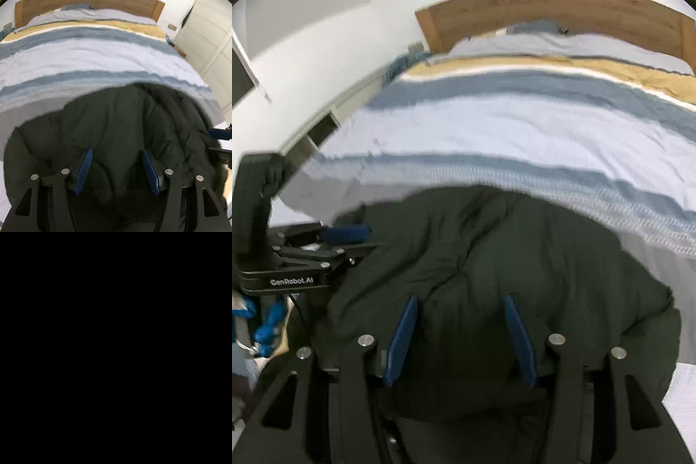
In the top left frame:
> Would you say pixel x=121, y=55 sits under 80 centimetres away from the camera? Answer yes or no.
yes
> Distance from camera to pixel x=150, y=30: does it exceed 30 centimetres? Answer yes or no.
yes
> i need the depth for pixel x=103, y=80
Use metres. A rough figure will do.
0.32
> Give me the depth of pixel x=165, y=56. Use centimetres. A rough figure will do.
57
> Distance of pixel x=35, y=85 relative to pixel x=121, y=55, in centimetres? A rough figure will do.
36
